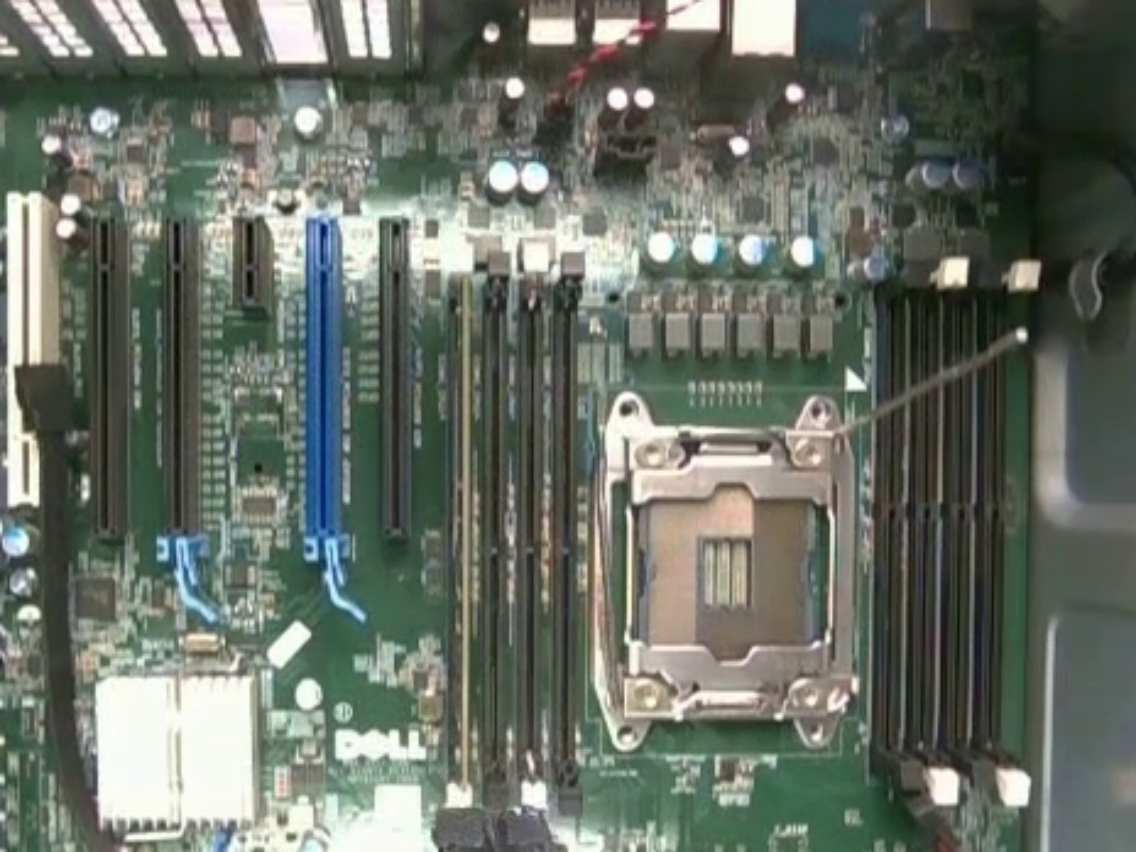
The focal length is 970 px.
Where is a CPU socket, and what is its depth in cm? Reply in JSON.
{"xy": [725, 522], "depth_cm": 27.9}
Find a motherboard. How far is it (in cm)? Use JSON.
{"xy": [498, 485], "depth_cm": 28.0}
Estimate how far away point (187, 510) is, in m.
0.273
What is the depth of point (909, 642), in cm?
28.2
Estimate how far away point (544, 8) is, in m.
0.264
